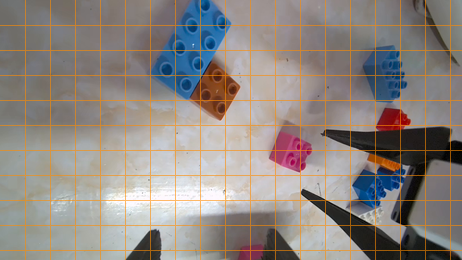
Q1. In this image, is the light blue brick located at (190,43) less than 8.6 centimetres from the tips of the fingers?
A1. no

